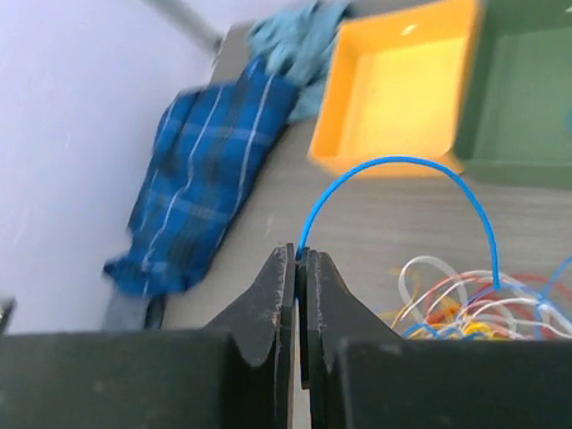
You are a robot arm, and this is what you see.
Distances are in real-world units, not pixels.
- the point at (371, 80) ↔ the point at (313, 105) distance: 88 millimetres
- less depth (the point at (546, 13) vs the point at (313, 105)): The point at (546, 13)
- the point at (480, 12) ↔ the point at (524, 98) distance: 112 millimetres
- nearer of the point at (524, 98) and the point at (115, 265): The point at (524, 98)
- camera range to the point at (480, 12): 543 millimetres
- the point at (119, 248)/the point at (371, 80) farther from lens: The point at (119, 248)
